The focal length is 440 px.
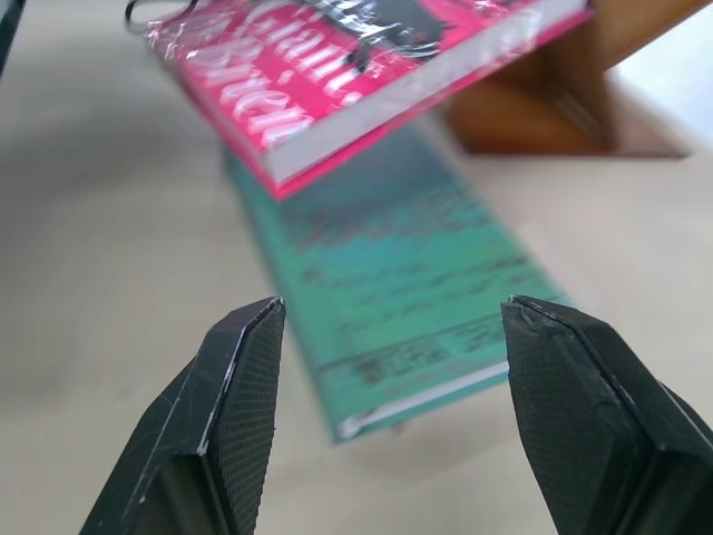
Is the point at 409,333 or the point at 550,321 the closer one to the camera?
the point at 550,321

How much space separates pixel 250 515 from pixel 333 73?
0.725ft

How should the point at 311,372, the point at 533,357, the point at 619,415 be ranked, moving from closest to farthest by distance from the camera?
the point at 619,415 < the point at 533,357 < the point at 311,372

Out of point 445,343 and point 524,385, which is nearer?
point 524,385

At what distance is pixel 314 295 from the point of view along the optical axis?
0.248 meters

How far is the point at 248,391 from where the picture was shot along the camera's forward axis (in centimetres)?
7.3

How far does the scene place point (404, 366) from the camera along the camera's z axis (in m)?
0.226

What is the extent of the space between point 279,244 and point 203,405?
0.677ft

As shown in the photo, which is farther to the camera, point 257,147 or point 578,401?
point 257,147

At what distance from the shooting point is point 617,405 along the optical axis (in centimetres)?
6.1

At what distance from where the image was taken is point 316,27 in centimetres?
26.1

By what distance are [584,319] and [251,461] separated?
6.2cm

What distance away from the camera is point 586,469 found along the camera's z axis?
6.5 centimetres

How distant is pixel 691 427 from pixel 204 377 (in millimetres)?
68

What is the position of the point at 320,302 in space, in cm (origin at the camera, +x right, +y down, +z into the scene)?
(-1.7, 2.0, 24.6)

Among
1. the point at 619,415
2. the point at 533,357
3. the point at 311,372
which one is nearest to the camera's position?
the point at 619,415

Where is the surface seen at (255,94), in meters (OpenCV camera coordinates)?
(-0.052, -0.093, 0.238)

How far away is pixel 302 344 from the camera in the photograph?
0.228m

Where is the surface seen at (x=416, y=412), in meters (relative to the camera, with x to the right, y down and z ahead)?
(0.032, 0.073, 0.218)

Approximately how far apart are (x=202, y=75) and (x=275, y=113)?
6.2 centimetres

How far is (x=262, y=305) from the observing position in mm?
92

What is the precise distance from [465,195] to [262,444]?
0.926 ft

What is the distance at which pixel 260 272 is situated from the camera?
0.288 meters
